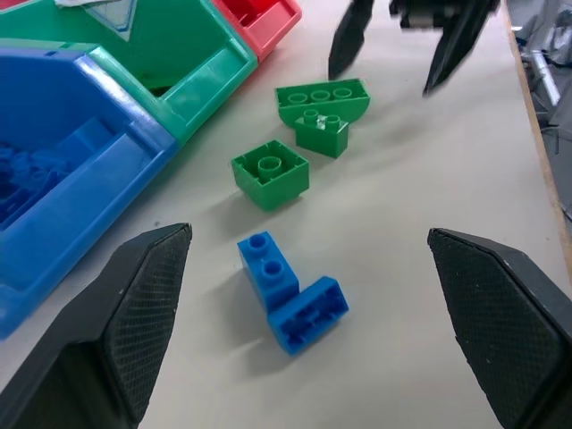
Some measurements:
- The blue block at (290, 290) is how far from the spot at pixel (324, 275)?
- 2.2 cm
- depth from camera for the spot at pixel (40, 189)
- 19.9 cm
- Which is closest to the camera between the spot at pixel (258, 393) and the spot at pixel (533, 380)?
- the spot at pixel (533, 380)
